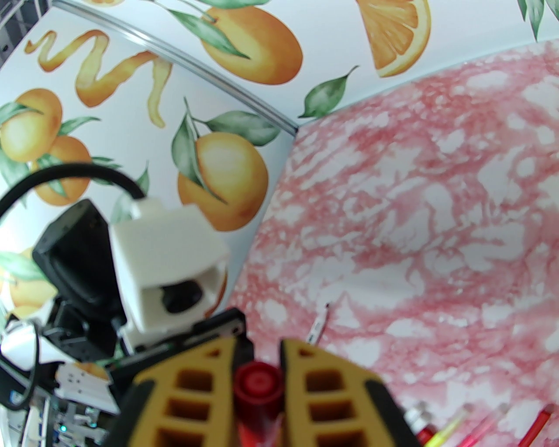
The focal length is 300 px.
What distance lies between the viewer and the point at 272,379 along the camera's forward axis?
0.07m

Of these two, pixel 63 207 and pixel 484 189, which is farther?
pixel 63 207

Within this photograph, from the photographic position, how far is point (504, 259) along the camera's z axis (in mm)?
219

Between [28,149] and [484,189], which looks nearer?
[484,189]

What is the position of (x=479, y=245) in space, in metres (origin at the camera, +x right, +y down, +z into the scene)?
(0.245, 0.039, 0.256)

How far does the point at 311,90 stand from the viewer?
692mm

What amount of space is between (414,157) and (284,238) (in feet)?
1.07

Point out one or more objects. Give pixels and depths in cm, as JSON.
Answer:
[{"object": "red pen cap", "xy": [257, 383], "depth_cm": 6.6}]

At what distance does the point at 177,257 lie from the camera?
10.0 centimetres

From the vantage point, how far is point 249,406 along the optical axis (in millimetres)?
62

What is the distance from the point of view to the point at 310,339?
15.97 inches

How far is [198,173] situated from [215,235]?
0.69 metres

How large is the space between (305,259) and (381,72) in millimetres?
419

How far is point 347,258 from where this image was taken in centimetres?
43.9

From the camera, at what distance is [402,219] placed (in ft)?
1.24

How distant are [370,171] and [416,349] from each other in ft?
1.03

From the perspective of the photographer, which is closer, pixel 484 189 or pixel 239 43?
pixel 484 189

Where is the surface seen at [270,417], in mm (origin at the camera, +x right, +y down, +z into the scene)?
(2, 59, 67)
